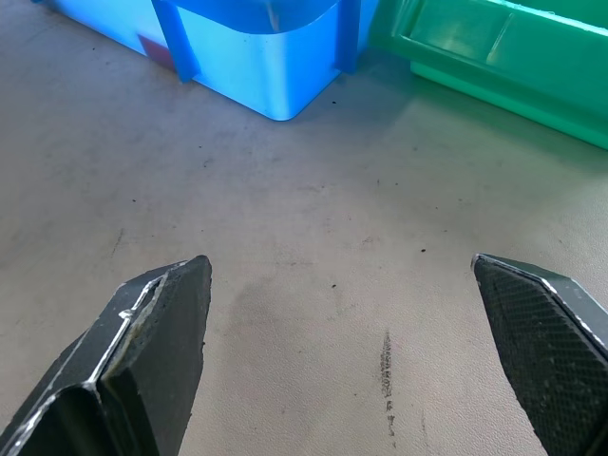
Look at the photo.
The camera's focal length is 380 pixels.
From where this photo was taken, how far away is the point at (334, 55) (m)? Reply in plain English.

Along the camera's viewing axis, the point at (334, 55) is 0.173 meters out.

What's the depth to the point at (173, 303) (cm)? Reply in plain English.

Seen from the camera, the point at (173, 303) lies at a depth of 7.4 centimeters.

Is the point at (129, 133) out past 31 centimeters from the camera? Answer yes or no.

No

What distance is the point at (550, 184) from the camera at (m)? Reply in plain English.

The point at (550, 184) lies at roughly 0.155 meters from the camera.

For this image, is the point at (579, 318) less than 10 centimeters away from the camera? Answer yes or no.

Yes

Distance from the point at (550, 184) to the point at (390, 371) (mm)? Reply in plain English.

A straight line from the point at (390, 371) to the point at (550, 184) would be 106 millimeters long.

